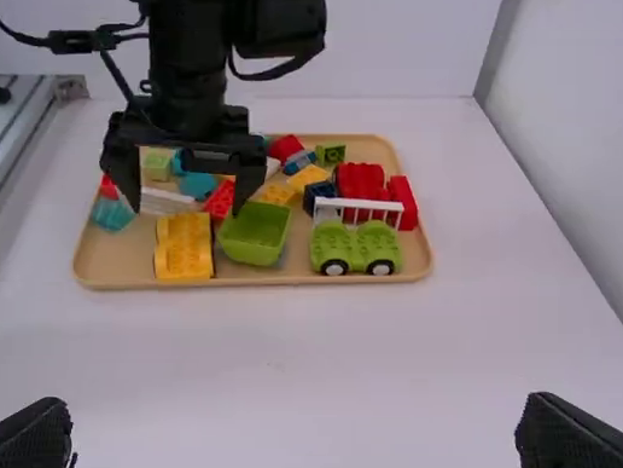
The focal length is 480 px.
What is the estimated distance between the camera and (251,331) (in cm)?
44.3

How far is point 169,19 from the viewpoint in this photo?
318mm

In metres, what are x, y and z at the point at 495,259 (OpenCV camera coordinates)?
(0.205, 0.029, 0.534)

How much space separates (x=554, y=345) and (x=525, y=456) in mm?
413

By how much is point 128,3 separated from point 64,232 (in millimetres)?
344

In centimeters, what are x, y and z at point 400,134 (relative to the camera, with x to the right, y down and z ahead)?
(13.1, -14.6, 71.1)

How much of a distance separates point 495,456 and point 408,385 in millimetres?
86

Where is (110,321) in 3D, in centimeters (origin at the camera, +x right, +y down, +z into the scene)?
(-19.2, 8.3, 44.2)

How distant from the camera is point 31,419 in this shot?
0.080 meters

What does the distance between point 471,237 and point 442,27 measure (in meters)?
0.351

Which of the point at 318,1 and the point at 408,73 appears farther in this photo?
the point at 408,73

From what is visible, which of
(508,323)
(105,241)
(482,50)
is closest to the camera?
(508,323)

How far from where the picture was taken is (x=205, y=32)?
1.073 ft

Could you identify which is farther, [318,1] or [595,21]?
[595,21]

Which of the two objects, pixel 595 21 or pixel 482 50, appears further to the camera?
pixel 482 50

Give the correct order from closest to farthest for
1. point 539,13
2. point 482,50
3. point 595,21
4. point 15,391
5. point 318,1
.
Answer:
point 318,1 < point 15,391 < point 595,21 < point 539,13 < point 482,50

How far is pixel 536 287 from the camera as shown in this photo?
19.99 inches

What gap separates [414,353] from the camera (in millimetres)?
439

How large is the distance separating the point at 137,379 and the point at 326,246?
0.223 meters

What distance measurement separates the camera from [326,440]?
0.374 meters

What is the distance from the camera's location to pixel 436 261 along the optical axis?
0.525 m

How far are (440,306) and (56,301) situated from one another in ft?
1.252

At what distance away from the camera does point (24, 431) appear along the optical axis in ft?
0.252
